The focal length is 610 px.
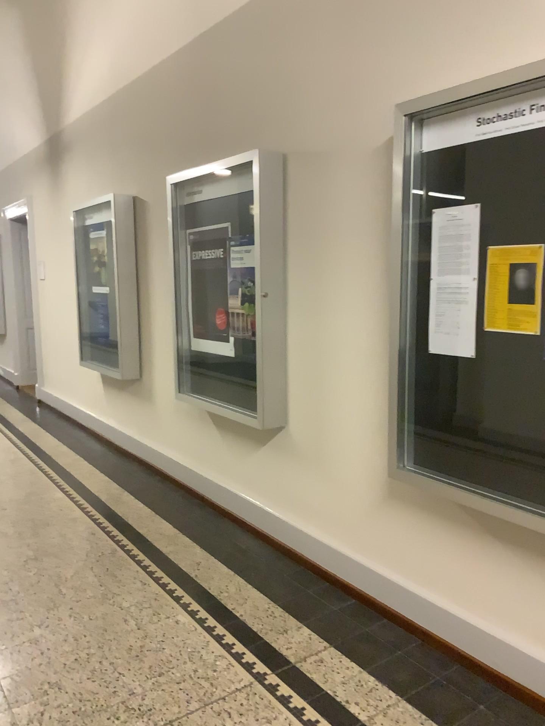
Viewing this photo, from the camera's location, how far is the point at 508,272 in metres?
2.08

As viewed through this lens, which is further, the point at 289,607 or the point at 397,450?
the point at 289,607

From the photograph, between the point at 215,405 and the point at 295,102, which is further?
the point at 215,405

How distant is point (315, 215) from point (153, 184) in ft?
6.15

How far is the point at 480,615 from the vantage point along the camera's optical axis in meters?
2.37

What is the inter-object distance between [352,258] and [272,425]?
1.12 meters

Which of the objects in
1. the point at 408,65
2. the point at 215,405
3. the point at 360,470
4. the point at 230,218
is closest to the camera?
the point at 408,65

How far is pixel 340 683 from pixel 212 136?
307cm

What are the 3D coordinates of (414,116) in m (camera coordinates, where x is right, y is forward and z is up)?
(0.54, 2.30, 0.91)

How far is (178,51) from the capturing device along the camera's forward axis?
162 inches

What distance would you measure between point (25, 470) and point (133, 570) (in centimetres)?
207

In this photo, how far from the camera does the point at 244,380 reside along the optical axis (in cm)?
365

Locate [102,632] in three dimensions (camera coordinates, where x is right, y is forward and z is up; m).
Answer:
(-0.74, 2.66, -1.22)

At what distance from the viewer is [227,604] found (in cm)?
287

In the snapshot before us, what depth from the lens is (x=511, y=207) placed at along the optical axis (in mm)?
2043

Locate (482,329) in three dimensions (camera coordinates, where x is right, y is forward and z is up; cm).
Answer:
(77, 221, 10)

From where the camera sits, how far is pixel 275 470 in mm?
3492

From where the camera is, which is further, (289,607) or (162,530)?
(162,530)

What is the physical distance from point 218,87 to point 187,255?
106cm

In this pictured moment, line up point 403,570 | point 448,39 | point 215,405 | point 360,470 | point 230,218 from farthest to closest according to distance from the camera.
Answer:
1. point 215,405
2. point 230,218
3. point 360,470
4. point 403,570
5. point 448,39

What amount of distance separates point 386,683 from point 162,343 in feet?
9.61

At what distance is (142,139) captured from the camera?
4.62 m

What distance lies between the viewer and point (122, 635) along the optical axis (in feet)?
8.65
